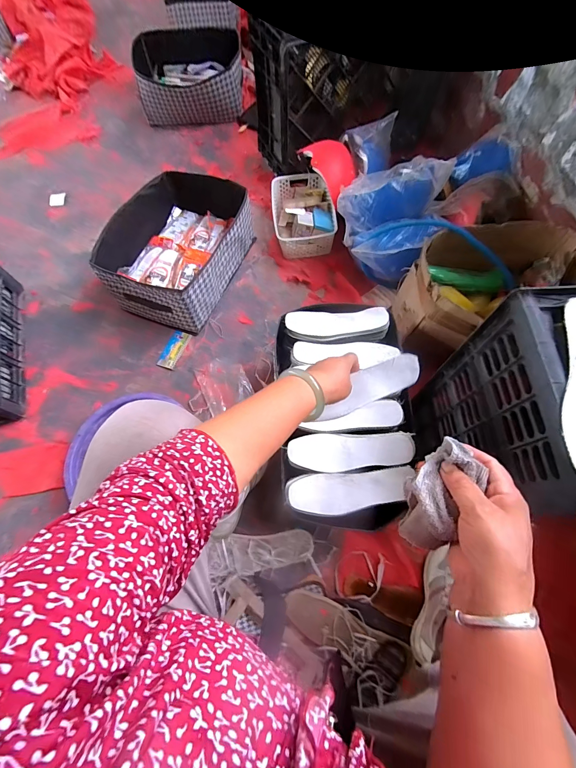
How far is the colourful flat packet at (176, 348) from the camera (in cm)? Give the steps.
Endpoints: (184, 332), (163, 368)
Real span ~ 12.1 cm
Span in the image = sqrt((184 - 163)**2 + (368 - 332)**2) = 42 px
Focal length ~ 320 px
Depth = focal length * real span / span in the image = 320 * 12.1 / 42 = 92.2 cm
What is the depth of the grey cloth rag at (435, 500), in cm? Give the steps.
Endpoints: (469, 449), (410, 544)
Real span ~ 10.5 cm
Span in the image = sqrt((469 - 410)**2 + (544 - 449)**2) = 112 px
Depth = focal length * real span / span in the image = 320 * 10.5 / 112 = 30.0 cm
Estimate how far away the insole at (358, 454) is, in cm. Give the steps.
Endpoints: (287, 454), (415, 449)
Real span ~ 24.5 cm
Span in the image = sqrt((415 - 287)**2 + (454 - 449)**2) = 128 px
Depth = focal length * real span / span in the image = 320 * 24.5 / 128 = 61.2 cm
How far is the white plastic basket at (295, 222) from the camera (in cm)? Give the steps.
Endpoints: (304, 173), (304, 258)
Real span ~ 28.5 cm
Span in the image = 258 - 173 = 85 px
Depth = focal length * real span / span in the image = 320 * 28.5 / 85 = 107.3 cm
